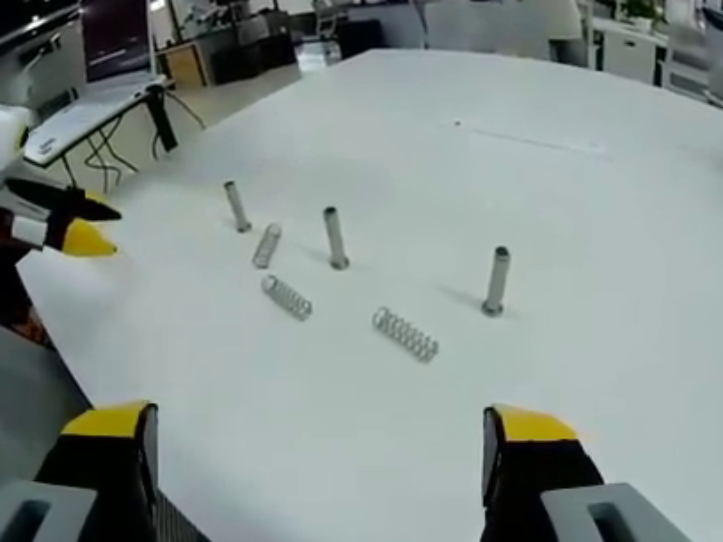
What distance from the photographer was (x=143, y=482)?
0.071 meters

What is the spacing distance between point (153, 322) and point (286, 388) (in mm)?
151

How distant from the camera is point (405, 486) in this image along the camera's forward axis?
190mm

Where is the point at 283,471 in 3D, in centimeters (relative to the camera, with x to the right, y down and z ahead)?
(-4.3, 12.2, 20.1)

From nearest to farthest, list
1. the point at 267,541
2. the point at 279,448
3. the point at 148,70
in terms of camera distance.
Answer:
the point at 267,541, the point at 279,448, the point at 148,70

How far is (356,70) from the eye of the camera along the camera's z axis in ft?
2.960

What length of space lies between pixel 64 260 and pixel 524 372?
55.0 centimetres

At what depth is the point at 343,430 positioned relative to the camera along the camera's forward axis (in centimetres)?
22.0

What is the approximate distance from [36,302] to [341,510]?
1.418ft

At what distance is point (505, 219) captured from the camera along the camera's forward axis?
35.6cm

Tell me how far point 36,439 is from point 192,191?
0.390 meters

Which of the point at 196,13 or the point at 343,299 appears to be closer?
the point at 343,299

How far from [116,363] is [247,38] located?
553.2 cm

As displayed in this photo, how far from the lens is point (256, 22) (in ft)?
14.354

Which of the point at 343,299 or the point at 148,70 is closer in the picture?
the point at 343,299

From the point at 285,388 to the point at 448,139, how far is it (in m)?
0.411

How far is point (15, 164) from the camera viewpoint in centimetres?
21.6

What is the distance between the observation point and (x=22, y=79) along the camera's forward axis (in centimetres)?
341.3

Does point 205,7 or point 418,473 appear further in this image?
point 205,7

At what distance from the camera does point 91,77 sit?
23.36 inches

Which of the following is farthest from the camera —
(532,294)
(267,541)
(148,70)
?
(148,70)

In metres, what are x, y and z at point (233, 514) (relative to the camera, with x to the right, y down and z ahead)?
(-0.070, 0.146, 0.179)

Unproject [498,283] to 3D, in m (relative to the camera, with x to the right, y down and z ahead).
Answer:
(0.097, 0.010, 0.255)
